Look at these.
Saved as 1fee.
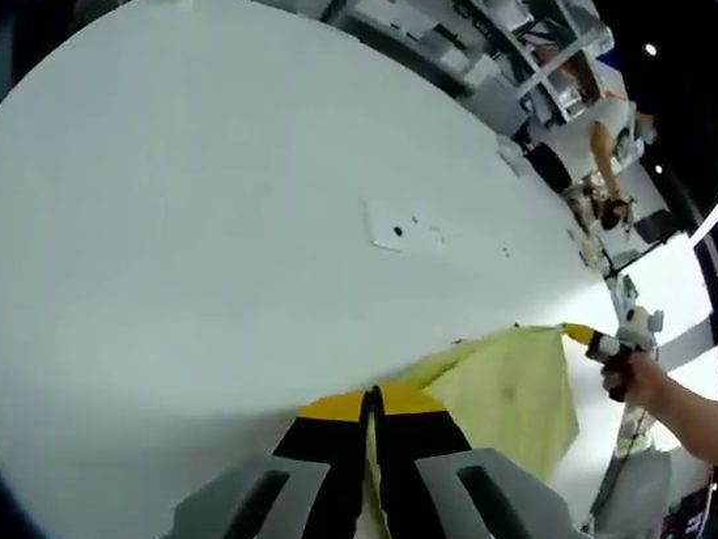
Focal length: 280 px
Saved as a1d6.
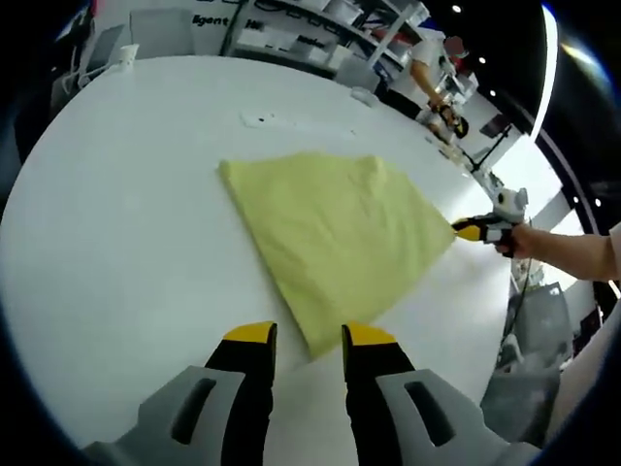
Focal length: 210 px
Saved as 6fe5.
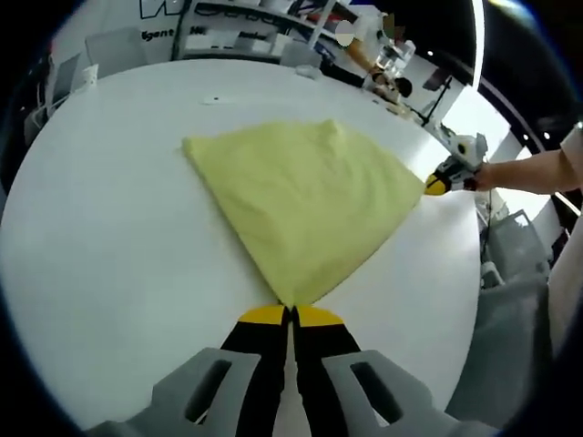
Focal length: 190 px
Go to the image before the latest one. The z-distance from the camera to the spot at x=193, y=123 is 22.7 centimetres.
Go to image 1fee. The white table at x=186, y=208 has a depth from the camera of 15.0 centimetres.
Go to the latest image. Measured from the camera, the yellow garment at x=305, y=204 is 17.9 centimetres away.
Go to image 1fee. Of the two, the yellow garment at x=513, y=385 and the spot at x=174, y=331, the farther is the yellow garment at x=513, y=385.
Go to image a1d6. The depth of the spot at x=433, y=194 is 44.8 centimetres.
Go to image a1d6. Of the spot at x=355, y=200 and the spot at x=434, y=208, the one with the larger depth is the spot at x=434, y=208.
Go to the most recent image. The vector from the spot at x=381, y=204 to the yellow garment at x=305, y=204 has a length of 10.8 centimetres.
